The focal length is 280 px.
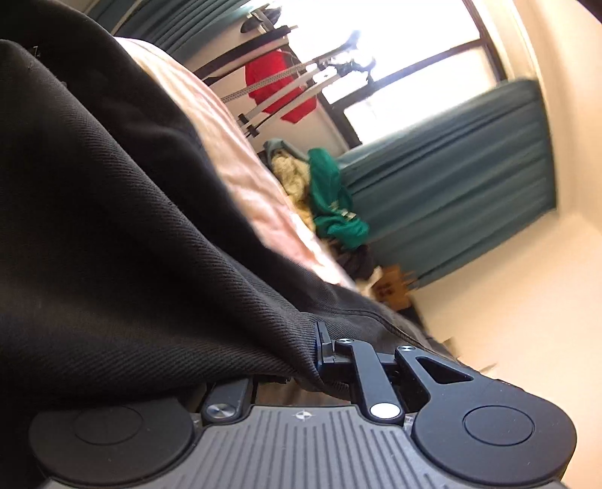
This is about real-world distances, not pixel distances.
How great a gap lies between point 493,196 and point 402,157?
2.938ft

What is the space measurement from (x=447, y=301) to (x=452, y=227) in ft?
1.921

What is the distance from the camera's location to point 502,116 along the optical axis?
1.389 meters

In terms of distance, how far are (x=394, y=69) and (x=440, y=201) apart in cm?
97.2

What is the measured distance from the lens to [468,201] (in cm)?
181.8

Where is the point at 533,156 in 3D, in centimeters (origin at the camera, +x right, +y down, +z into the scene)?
(183.7, -84.7, 156.7)

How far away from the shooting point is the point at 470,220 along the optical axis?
1.915 m

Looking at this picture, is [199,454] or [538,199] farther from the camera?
[538,199]

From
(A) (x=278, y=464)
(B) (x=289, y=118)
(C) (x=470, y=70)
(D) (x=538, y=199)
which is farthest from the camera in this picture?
(D) (x=538, y=199)

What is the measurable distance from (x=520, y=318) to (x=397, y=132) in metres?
1.508

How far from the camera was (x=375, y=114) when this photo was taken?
64.49 inches

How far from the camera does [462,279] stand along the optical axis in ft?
6.809

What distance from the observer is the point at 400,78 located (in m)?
1.485

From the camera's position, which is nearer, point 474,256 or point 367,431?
point 367,431

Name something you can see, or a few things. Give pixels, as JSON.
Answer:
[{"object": "black garment", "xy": [113, 225]}]

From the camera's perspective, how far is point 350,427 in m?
0.055

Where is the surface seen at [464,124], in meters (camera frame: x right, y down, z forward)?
(1.035, -0.892, 1.443)

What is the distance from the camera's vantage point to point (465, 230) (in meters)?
1.968
